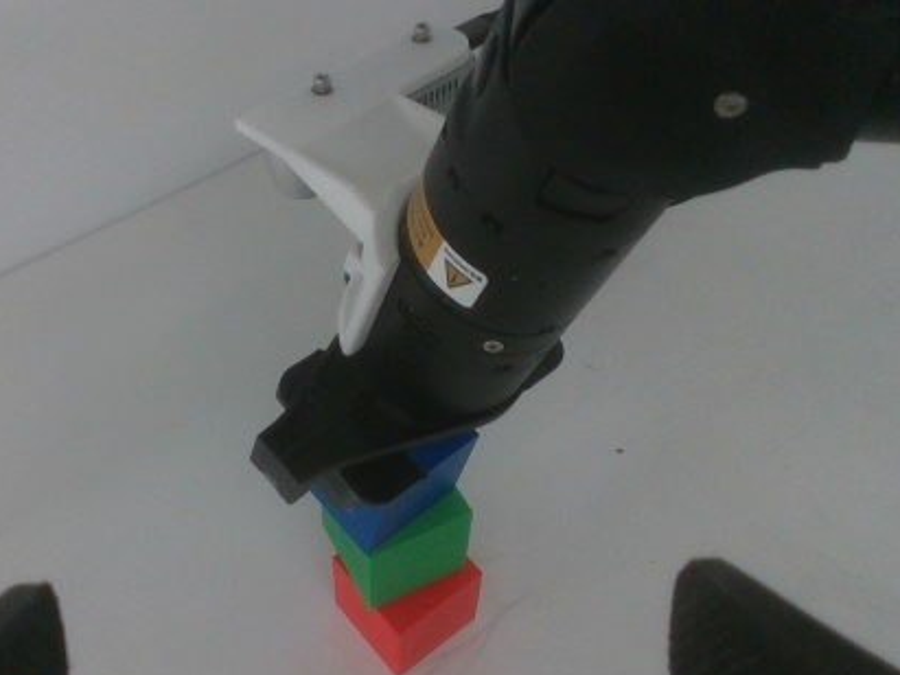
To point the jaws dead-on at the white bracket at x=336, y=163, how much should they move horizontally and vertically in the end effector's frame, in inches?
Needs 0.3 inches left and 1.1 inches up to point at the white bracket at x=336, y=163.
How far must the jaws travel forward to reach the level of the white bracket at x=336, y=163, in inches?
Around 7.4 inches forward.
